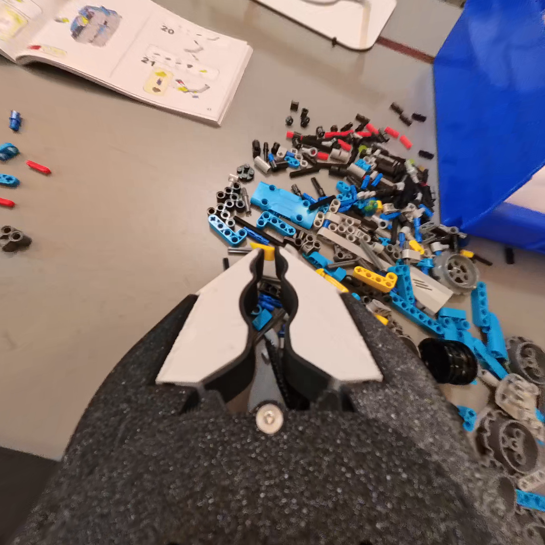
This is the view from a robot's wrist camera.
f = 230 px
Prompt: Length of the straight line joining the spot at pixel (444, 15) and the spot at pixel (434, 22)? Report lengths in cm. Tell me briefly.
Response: Straight line: 3.6cm.

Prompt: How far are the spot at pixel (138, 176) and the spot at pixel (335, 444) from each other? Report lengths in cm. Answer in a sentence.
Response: That's roughly 22.2cm.

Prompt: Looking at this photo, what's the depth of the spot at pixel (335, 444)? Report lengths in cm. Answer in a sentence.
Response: That's 4.7cm.

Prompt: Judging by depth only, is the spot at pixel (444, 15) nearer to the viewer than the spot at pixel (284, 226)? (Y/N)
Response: N

